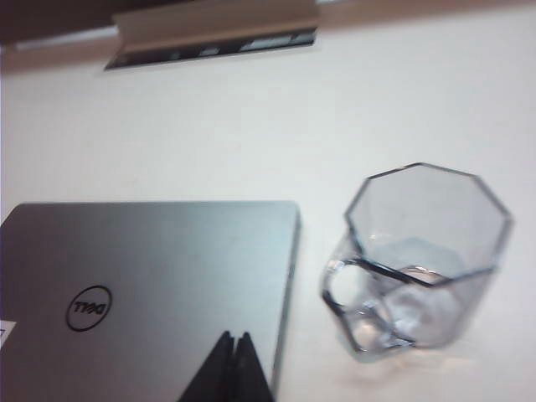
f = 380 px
To get my fingers lined up with the cup, which way and how far do I move sideways? Use a full sentence.
For the fingers to line up with the cup, the hand should shift 12.3 centimetres right.
Robot self-check: advance 8 centimetres in gripper direction; still short of the cup? Return a boolean.
true
